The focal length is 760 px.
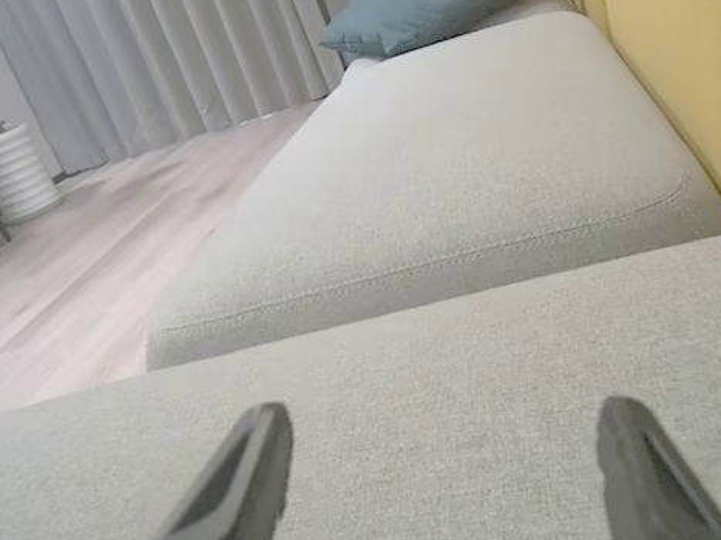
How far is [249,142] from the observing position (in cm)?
341.4

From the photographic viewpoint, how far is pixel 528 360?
362 millimetres

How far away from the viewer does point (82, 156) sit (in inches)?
169.01

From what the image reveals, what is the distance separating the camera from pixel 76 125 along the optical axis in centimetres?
422.9

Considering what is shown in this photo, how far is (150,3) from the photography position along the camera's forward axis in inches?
153.97

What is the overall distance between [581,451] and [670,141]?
1.703 feet

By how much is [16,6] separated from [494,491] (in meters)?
4.34

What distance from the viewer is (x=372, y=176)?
811 millimetres

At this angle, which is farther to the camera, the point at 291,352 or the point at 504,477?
the point at 291,352

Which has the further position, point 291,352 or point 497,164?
point 497,164

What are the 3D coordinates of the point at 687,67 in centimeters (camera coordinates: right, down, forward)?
(31.5, -19.6, 73.2)

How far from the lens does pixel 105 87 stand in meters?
4.12

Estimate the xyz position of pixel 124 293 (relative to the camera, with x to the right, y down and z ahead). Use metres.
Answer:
(-0.616, 0.068, 2.070)

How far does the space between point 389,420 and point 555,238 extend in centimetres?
32.4

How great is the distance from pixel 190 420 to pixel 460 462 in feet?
0.63

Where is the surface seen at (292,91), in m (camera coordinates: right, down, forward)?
(-0.326, -0.870, 3.942)

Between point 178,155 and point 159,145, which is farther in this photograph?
point 159,145

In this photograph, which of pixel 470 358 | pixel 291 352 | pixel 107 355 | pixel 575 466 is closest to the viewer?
pixel 575 466

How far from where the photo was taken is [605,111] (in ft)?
2.65

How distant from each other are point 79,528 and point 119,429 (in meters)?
0.10

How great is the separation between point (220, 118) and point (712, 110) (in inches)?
142.33

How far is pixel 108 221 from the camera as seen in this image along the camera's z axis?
293.8cm

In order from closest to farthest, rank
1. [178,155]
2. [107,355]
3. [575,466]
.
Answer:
[575,466] < [107,355] < [178,155]
